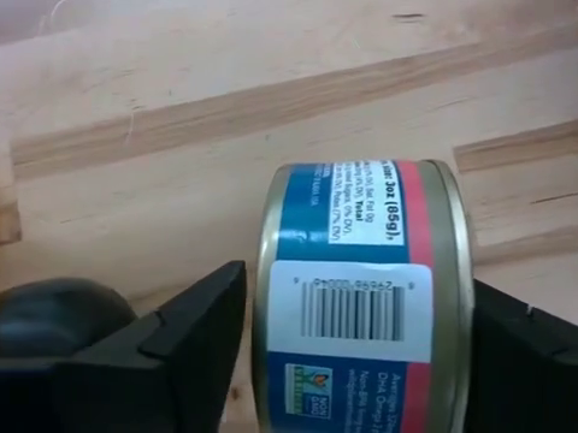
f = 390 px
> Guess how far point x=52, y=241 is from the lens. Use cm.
16.6 centimeters.
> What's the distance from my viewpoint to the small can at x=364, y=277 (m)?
0.080 meters.
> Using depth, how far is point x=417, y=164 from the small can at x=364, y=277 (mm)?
36 millimeters.
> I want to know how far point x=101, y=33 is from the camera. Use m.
0.174 meters.
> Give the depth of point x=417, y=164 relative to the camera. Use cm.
9.8 centimeters.
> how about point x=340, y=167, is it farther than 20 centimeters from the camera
No.
